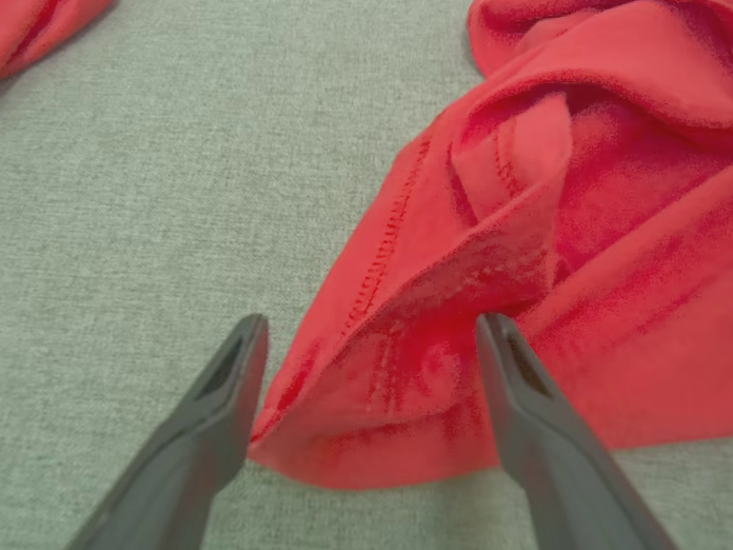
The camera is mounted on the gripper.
**What distance is pixel (728, 171) from the camera at in centimeters? A rough figure will do.**
15

**If I drew a straight line from pixel (330, 235) to pixel (728, 171), how long would it be in centimeters? A rough figure will do.**
12

**Need depth of pixel (580, 45) from the camera. I need it in centimeters. A rough figure will do.**
15

**the depth at pixel (313, 32) in centimeters? A rough figure will do.**
22

**How far away does pixel (330, 235) sit from the point where this was shot in centimeters? A rough figure will do.**
15

**Can you tell if pixel (662, 277) is more than 20 cm away from the camera? Return a boolean.**
false

